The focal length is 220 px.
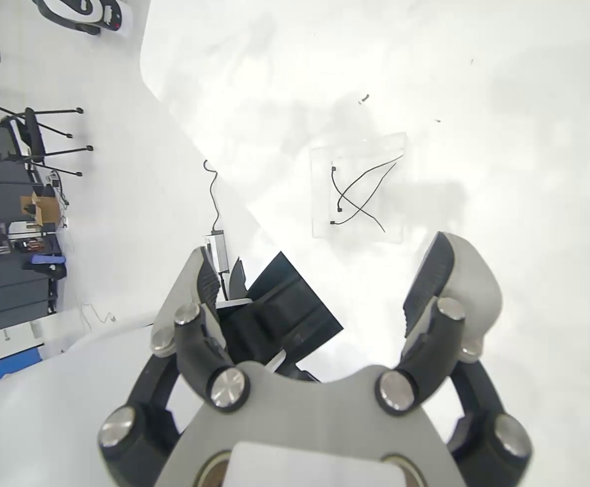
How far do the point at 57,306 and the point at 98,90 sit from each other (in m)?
3.819

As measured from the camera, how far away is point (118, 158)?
226.4 centimetres

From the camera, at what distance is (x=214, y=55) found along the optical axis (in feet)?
1.100

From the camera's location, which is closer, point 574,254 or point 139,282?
point 574,254

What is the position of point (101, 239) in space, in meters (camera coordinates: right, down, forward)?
(-2.277, -0.058, 2.851)

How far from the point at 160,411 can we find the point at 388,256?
215 millimetres

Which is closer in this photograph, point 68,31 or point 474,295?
point 474,295

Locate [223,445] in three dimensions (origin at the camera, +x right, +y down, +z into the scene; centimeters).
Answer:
(-1.5, 4.4, 5.2)

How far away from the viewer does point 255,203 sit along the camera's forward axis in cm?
33.5

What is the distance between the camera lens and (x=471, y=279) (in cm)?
7.0

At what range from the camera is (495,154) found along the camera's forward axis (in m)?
0.162

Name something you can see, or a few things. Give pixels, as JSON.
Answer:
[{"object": "transparent square plastic sheet", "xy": [390, 146]}]

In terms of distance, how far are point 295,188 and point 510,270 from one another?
23.4 centimetres

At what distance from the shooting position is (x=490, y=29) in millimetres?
150

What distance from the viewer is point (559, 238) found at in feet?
0.487

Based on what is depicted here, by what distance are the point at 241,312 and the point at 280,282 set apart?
0.530 feet

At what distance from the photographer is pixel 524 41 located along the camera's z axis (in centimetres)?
14.0

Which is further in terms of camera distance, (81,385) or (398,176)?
(81,385)
